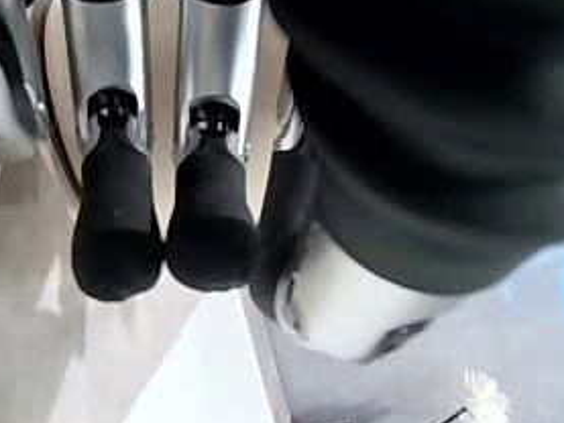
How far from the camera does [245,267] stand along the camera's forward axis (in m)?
0.12

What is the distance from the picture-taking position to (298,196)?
109mm

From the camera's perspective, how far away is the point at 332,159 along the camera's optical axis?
2.85 inches

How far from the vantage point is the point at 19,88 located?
0.322ft

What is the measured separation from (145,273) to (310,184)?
0.125ft

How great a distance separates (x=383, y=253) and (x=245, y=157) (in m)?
0.07

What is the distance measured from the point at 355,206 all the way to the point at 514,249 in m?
0.02

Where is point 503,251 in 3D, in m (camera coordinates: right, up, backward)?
(0.023, -0.004, -0.073)

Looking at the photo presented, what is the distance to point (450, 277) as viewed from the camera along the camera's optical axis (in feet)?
0.26

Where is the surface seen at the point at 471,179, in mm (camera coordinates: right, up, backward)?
(18, 3, -64)

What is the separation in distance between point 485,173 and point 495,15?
0.02 metres

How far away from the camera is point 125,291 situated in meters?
0.12

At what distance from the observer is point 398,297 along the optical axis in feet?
0.29

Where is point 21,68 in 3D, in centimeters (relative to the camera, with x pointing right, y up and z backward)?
(-4.2, 2.3, -9.6)

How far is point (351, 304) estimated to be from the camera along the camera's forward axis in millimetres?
95

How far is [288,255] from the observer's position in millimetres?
110
